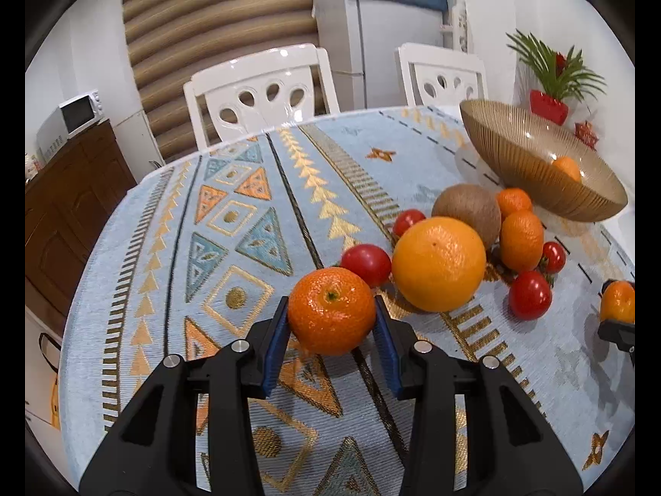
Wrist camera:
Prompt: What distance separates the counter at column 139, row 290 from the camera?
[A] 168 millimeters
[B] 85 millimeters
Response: A

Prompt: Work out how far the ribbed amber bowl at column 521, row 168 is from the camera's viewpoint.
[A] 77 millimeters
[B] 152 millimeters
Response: B

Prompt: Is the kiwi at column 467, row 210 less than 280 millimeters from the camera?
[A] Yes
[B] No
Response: A

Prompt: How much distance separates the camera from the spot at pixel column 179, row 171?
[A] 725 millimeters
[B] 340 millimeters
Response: B

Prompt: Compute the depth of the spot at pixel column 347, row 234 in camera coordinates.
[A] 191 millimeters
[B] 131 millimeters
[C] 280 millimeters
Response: A

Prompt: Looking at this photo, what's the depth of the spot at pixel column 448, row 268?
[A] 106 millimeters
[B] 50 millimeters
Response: A

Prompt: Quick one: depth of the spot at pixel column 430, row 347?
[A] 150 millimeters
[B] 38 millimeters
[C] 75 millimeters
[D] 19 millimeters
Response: C

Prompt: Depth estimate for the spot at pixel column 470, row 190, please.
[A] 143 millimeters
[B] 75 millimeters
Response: A

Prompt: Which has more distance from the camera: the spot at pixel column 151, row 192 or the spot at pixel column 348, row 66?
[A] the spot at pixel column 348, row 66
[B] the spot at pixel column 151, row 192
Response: A

